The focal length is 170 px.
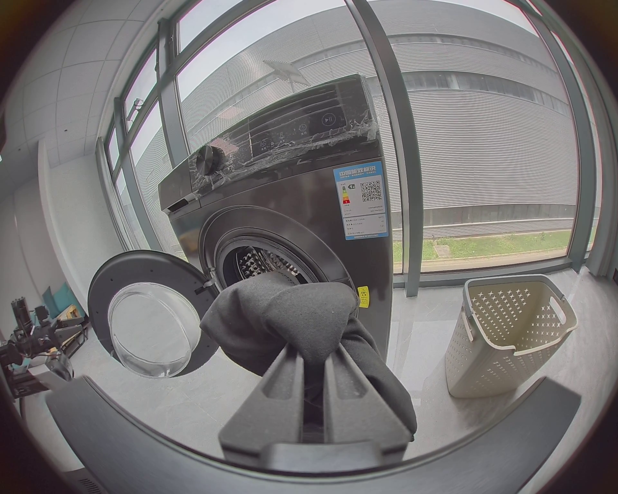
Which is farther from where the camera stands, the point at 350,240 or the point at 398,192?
the point at 398,192

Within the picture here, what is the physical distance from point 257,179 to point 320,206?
11.6 cm

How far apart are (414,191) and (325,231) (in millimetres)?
586

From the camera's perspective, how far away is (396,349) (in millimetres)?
605

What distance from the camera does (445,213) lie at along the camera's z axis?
2.300ft

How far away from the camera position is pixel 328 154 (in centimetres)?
21.3

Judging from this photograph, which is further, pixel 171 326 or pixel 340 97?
pixel 171 326

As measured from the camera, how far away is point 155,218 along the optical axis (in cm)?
168.8

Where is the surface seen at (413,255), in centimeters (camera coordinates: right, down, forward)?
(51.5, 4.2, 74.5)

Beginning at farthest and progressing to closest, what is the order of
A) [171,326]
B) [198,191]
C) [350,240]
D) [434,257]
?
[434,257]
[171,326]
[198,191]
[350,240]

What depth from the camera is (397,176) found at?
0.717 metres

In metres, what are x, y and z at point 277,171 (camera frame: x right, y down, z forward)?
(-0.050, -0.119, 0.247)

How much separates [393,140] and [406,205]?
1.028 feet

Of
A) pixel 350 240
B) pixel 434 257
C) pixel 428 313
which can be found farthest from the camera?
pixel 434 257

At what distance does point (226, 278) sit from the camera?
0.459m

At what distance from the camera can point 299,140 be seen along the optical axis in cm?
21.0

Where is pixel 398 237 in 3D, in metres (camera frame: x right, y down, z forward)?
(0.489, -0.050, 0.848)

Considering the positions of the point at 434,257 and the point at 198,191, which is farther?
the point at 434,257

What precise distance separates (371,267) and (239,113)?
116.5cm

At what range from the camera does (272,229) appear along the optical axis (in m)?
0.315

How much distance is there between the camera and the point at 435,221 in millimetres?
743

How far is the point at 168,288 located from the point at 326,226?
466 millimetres

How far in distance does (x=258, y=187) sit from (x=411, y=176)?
63.7 centimetres
